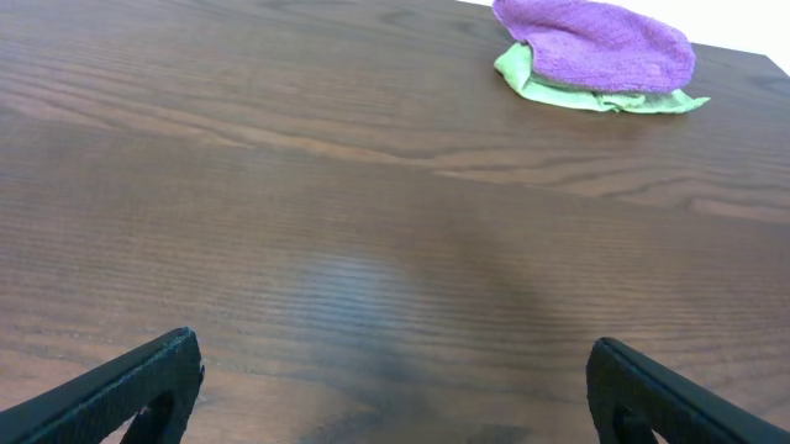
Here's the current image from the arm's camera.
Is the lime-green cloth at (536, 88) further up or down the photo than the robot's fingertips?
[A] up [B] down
A
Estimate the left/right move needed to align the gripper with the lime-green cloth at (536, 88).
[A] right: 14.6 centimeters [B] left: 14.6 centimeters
A
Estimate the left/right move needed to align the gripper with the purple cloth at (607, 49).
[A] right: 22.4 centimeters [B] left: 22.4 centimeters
A
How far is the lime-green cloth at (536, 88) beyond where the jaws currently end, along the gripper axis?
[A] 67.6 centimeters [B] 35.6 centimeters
B
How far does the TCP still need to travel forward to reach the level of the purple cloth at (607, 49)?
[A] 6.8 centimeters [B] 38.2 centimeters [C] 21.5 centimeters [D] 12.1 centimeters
B
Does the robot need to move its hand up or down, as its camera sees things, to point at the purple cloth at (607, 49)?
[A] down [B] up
B
